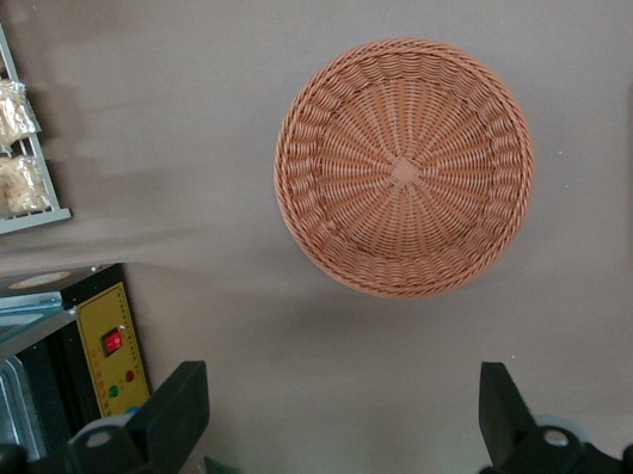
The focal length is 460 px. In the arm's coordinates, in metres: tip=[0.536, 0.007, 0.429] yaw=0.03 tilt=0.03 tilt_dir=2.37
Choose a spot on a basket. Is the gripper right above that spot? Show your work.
Basket: pixel (404, 155)
Going straight down, the gripper lands at: (376, 214)
Error right in the image ≈ 0.034 m
Error up in the image ≈ 0.071 m
Image right, in the arm's axes = (cos(yaw), sin(yaw)) = (cos(0.03), sin(0.03)) = (1.000, 0.030)
Image up, in the arm's axes = (-sin(yaw), cos(yaw)) = (-0.030, 1.000)
Move = error right × image right + error up × image up = 0.034 × (1.000, 0.030) + 0.071 × (-0.030, 1.000) = (0.032, 0.072) m
Target = tip + move = (0.536, 0.007) + (0.032, 0.072) = (0.568, 0.079) m
Distance to move = √(0.032² + 0.072²) = 0.079 m
Lined up (within 0.02 m)? 0.079 ≥ 0.02, so no
